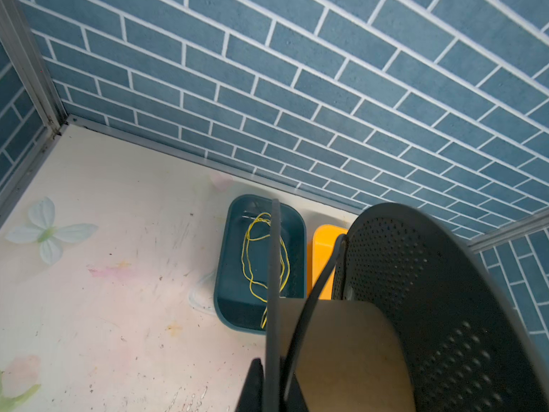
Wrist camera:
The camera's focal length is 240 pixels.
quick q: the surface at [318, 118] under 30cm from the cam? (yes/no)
no
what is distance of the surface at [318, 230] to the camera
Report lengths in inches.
20.2in
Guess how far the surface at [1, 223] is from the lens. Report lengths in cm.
37.0cm
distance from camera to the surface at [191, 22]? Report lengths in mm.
385mm
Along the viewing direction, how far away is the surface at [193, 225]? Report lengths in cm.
48.3cm
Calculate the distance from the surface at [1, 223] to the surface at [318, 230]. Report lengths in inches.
21.5in
